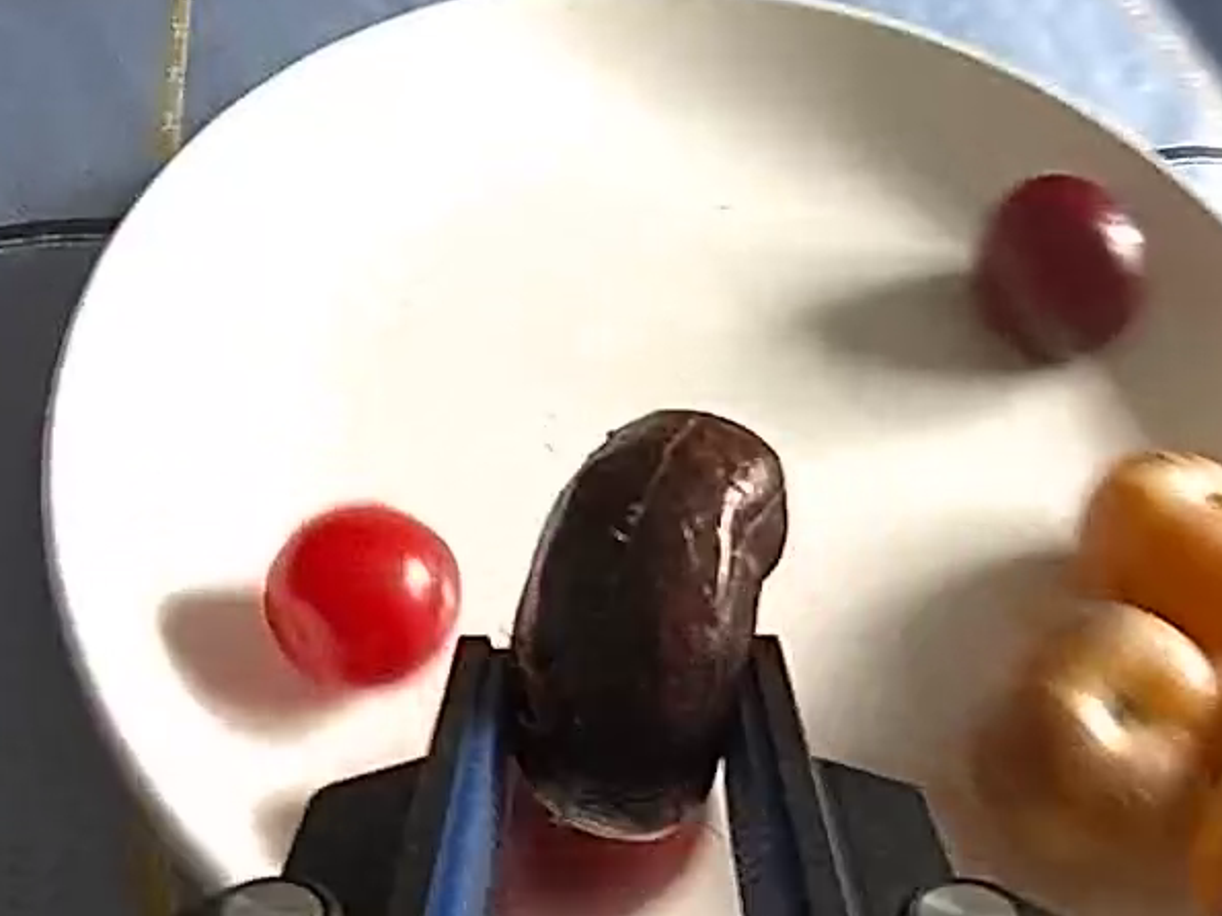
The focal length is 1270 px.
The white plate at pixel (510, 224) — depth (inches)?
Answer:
around 10.8 inches
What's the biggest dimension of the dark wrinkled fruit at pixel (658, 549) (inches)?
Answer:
around 1.6 inches
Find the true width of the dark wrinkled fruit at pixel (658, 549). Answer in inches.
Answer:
around 0.8 inches
